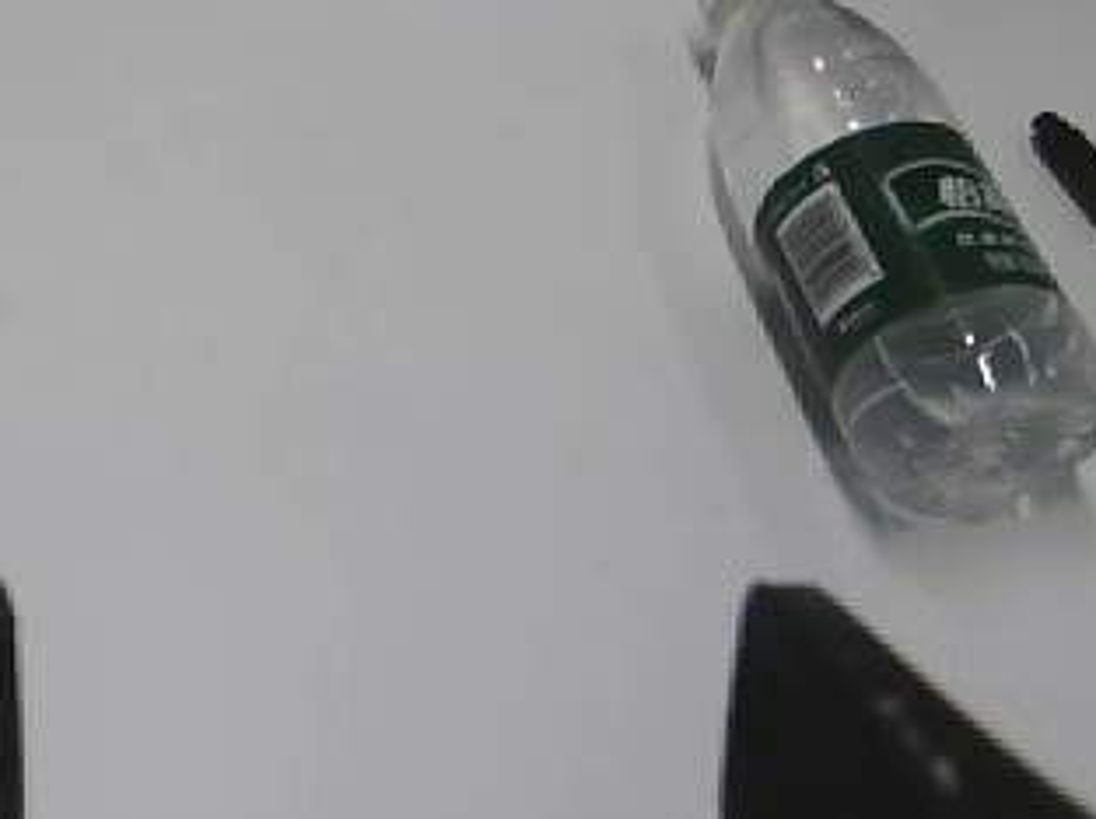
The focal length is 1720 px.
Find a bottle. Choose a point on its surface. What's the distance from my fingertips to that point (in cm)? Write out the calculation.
Where the fingertips would meet: at (369, 755), depth ≈ 12.0 cm
Bottle: at (901, 271), depth ≈ 39.8 cm
Forward = object depth - fingertip depth = 39.8 - 12.0 = 27.8 cm
Right of the fingertips ≈ 12.9 cm
Down from the fingertips ≈ -3.0 cm
Distance = sqrt(forward^2 + right^2 + down^2) = sqrt(27.8^2 + 12.9^2 + (-3.0)^2) = 30.8 cm
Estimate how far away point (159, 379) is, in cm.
43.5
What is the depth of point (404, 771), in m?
0.368
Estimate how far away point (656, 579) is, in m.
0.401
